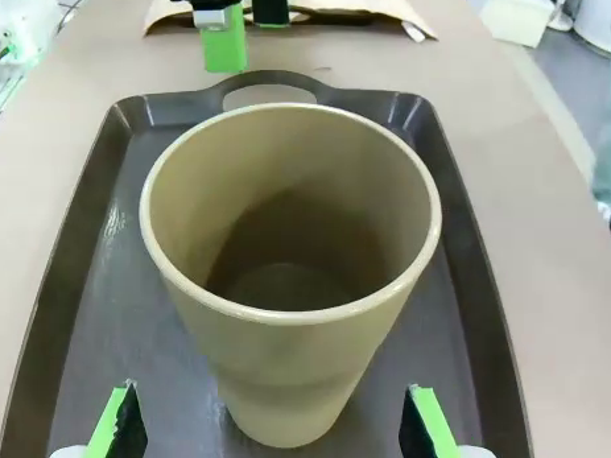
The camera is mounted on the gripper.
In camera coordinates, pixel column 210, row 324 has a depth of 120 millimetres.
The distance of pixel column 467, row 182 from pixel column 609, row 277 is about 141 millimetres.
The vector from pixel column 210, row 324 to pixel column 459, row 454 has a length of 71 millimetres.
Looking at pixel column 605, row 440 and pixel column 609, row 277, the one further back is pixel column 609, row 277.
As for pixel column 459, row 454 and pixel column 543, row 267, the farther away is pixel column 543, row 267.
